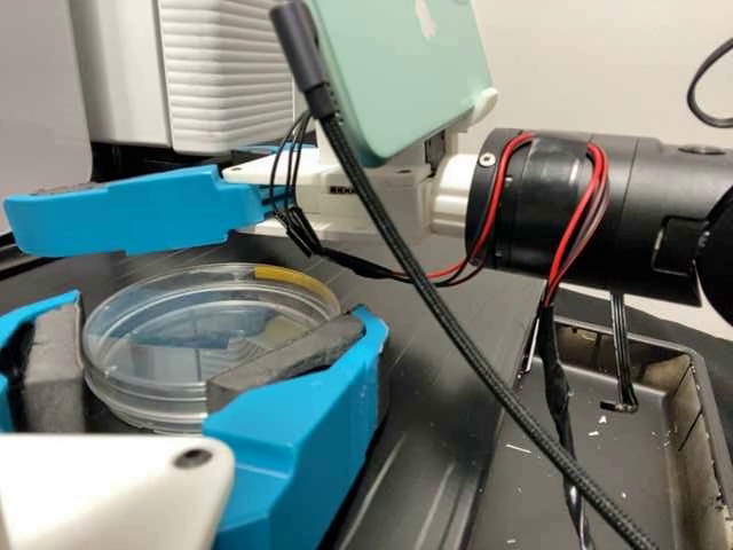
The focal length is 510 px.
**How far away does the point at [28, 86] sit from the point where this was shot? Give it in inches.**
11.5 inches

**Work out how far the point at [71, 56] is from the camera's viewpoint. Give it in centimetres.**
31.5 centimetres

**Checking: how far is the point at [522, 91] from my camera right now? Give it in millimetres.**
562 millimetres

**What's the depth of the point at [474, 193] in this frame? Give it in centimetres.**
17.4 centimetres

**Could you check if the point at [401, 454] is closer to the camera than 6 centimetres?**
no

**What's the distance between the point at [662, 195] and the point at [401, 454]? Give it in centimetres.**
10.7 centimetres

